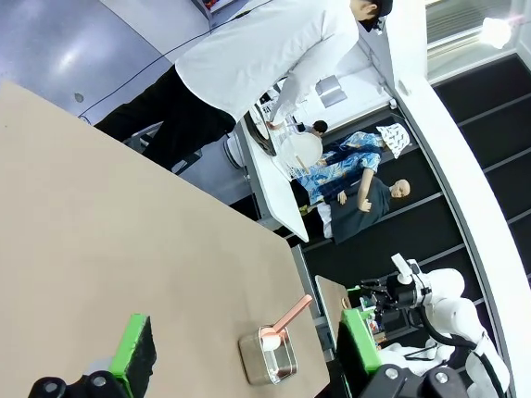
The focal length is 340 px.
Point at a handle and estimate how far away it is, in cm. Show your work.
Pixel: (307, 300)
Endpoints: (274, 331), (311, 296)
Apparent span = sqrt((311 - 274)^2 + (331 - 296)^2) = 51 px
Real span: about 11.1 cm
Distance from the camera = focal length * real span / apparent span = 340 * 11.1 / 51 = 74.0 cm
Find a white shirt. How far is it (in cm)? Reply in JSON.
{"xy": [298, 39], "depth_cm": 100.3}
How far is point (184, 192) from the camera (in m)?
0.732
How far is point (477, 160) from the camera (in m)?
2.644
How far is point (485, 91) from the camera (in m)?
2.643
